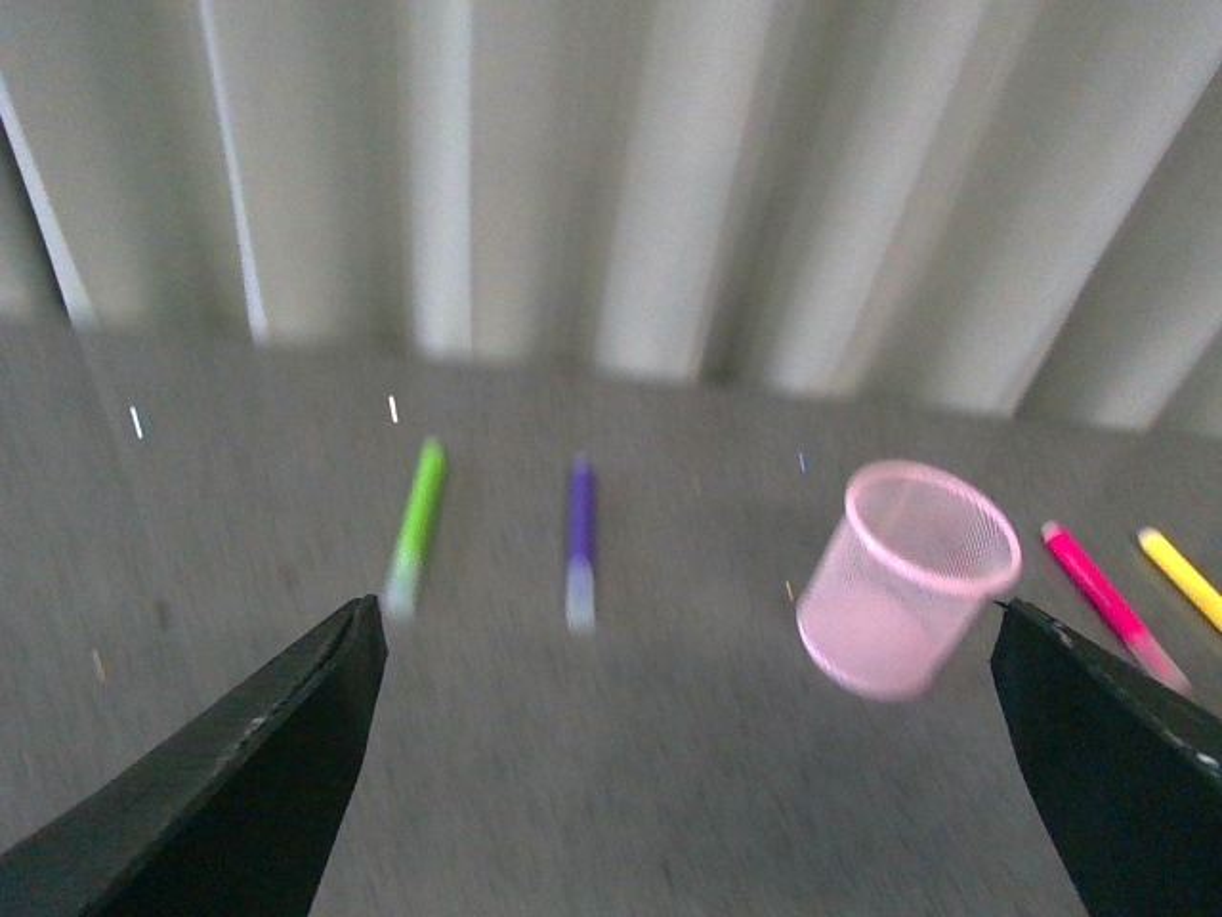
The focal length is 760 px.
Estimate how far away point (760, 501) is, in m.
0.547
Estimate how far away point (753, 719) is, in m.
0.399
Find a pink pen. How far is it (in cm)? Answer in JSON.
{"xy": [1131, 629], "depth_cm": 48.6}
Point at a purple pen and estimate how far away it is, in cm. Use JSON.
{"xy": [579, 597], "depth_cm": 44.5}
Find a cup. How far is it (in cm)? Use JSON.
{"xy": [923, 545], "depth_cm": 43.7}
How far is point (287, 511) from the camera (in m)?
0.466
